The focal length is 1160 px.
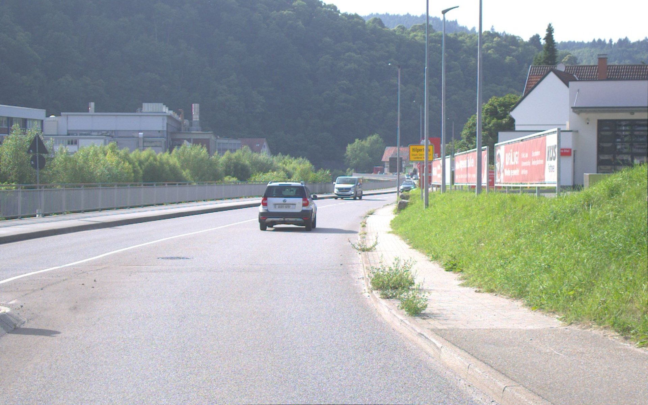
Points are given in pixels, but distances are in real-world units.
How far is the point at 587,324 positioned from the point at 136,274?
10.8 metres

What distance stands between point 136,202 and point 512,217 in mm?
34737

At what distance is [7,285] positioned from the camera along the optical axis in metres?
18.4

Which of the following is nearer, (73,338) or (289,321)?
(73,338)

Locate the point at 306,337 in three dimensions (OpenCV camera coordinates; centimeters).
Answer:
(-15, 142, 1185)

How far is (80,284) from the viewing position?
1851 cm

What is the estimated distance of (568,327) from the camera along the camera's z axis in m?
11.3

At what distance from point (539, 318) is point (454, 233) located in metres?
12.6

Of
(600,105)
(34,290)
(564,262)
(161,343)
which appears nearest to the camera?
(161,343)

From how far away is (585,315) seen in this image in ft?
37.3

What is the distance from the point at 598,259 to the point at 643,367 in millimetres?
4667

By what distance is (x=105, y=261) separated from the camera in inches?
959

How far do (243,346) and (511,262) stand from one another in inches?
249

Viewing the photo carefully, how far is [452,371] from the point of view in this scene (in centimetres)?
960

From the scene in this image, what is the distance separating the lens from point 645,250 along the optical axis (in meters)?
12.7

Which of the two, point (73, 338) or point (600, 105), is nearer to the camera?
point (73, 338)

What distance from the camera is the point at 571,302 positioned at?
12.3 metres

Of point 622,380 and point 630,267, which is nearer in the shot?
point 622,380

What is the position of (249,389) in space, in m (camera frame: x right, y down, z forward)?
(-0.55, 1.46, 8.88)

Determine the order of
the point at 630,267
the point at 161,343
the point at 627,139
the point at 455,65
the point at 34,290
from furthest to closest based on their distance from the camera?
the point at 627,139 → the point at 455,65 → the point at 34,290 → the point at 630,267 → the point at 161,343

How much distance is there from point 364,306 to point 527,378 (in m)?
6.41

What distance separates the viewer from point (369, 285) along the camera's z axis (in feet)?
59.1

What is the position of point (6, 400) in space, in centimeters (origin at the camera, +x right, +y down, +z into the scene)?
(-227, 145, 833)
